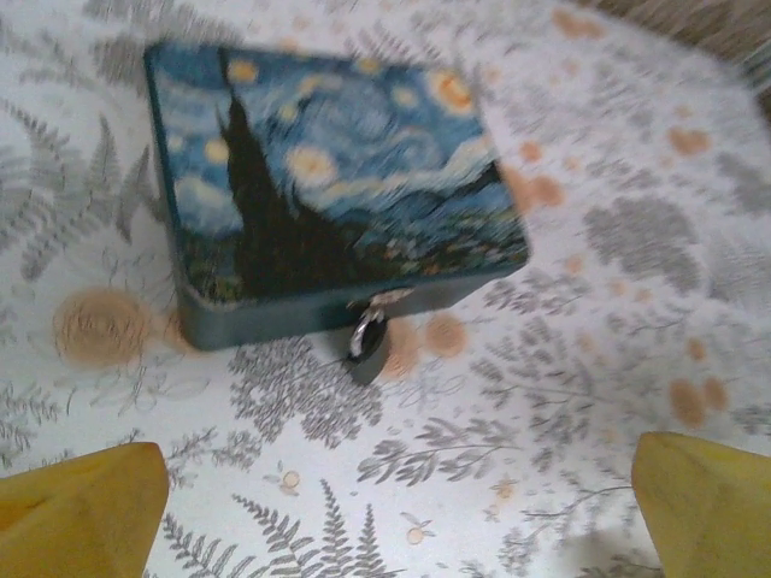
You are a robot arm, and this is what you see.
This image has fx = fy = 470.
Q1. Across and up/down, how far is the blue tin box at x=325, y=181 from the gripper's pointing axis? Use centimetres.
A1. 3.1 left, 2.4 up

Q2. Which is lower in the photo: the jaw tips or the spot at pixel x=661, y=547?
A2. the spot at pixel x=661, y=547

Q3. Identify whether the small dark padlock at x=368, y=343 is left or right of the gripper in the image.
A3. left

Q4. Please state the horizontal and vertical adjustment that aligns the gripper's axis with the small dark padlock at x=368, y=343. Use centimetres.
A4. 1.4 left, 6.0 down

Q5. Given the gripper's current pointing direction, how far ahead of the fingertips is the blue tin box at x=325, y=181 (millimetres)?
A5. 141

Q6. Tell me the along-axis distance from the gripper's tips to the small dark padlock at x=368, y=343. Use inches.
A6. 5.4

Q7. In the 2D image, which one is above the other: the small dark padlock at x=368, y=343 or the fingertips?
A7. the small dark padlock at x=368, y=343

